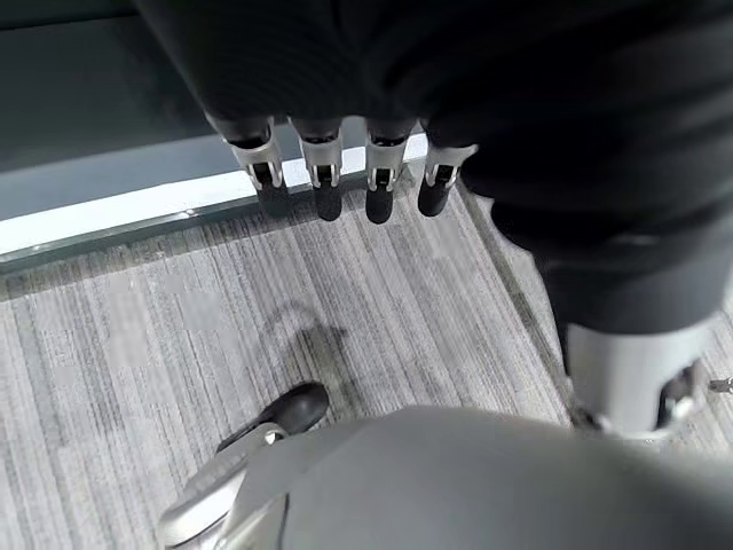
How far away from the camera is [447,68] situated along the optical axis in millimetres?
75

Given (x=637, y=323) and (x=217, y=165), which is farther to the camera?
(x=217, y=165)

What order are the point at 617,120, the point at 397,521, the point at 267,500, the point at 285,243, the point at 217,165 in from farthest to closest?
1. the point at 285,243
2. the point at 217,165
3. the point at 267,500
4. the point at 397,521
5. the point at 617,120

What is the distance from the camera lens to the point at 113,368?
0.527m

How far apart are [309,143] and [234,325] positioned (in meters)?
0.459

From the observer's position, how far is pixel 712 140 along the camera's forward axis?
60 mm

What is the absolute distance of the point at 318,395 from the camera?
572mm

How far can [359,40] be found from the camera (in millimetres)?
83

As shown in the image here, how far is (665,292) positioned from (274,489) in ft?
0.627

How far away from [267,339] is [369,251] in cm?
24.3

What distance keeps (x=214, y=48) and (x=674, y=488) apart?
0.426 ft

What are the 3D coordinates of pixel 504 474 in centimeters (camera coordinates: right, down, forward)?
(3.0, 4.2, 8.2)

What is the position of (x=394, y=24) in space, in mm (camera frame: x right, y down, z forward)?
(4, -58, 77)

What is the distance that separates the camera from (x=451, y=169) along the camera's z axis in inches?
7.25

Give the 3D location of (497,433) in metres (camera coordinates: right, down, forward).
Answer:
(0.034, 0.038, 0.097)

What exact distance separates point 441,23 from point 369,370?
0.582 metres

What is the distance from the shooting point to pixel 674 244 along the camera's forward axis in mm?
73

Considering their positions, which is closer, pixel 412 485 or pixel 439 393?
pixel 412 485

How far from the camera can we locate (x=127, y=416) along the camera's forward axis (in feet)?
1.704

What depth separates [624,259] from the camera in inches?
3.29

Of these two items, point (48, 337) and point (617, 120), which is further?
point (48, 337)

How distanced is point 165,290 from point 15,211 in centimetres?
20.0

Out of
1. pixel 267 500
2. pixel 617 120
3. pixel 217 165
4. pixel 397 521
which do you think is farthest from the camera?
pixel 217 165
